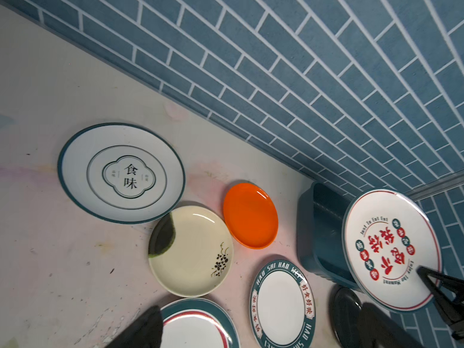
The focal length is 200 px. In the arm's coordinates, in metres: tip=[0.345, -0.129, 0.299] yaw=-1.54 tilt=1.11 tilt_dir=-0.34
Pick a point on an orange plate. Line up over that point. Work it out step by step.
Orange plate: at (251, 215)
Spot straight below the gripper: (140, 320)
Offset right in the image: about 0.182 m
Offset up in the image: about 0.200 m
Image right, in the arm's axes = (cos(yaw), sin(yaw)) = (cos(-1.54), sin(-1.54)) = (0.031, -1.000)
Image up, in the arm's axes = (-sin(yaw), cos(yaw)) = (1.000, 0.031)
Move = offset right * image right + offset up * image up = 0.182 * (0.031, -1.000) + 0.200 * (1.000, 0.031) = (0.206, -0.176) m
Goal = tip + move = (0.345, -0.129) + (0.206, -0.176) = (0.551, -0.305) m
Distance to move = sqrt(0.206^2 + (-0.176)^2) = 0.271 m
Already lined up (within 0.02 m)? 0.271 >= 0.02, so no
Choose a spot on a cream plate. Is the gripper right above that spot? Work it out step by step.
Cream plate: at (191, 263)
Spot straight below the gripper: (140, 320)
Offset right in the image: about 0.061 m
Offset up in the image: about 0.082 m
Image right, in the arm's axes = (cos(yaw), sin(yaw)) = (cos(-1.54), sin(-1.54)) = (0.031, -1.000)
Image up, in the arm's axes = (-sin(yaw), cos(yaw)) = (1.000, 0.031)
Move = offset right * image right + offset up * image up = 0.061 * (0.031, -1.000) + 0.082 * (1.000, 0.031) = (0.084, -0.058) m
Goal = tip + move = (0.345, -0.129) + (0.084, -0.058) = (0.429, -0.187) m
Distance to move = sqrt(0.084^2 + (-0.058)^2) = 0.102 m
Lined up (within 0.02 m)? 0.102 >= 0.02, so no
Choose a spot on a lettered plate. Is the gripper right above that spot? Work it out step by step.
Lettered plate: at (390, 243)
Spot straight below the gripper: (140, 320)
Offset right in the image: about 0.327 m
Offset up in the image: about 0.104 m
Image right, in the arm's axes = (cos(yaw), sin(yaw)) = (cos(-1.54), sin(-1.54)) = (0.031, -1.000)
Image up, in the arm's axes = (-sin(yaw), cos(yaw)) = (1.000, 0.031)
Move = offset right * image right + offset up * image up = 0.327 * (0.031, -1.000) + 0.104 * (1.000, 0.031) = (0.114, -0.324) m
Goal = tip + move = (0.345, -0.129) + (0.114, -0.324) = (0.459, -0.453) m
Distance to move = sqrt(0.114^2 + (-0.324)^2) = 0.343 m
Lined up (within 0.02 m)? 0.343 >= 0.02, so no
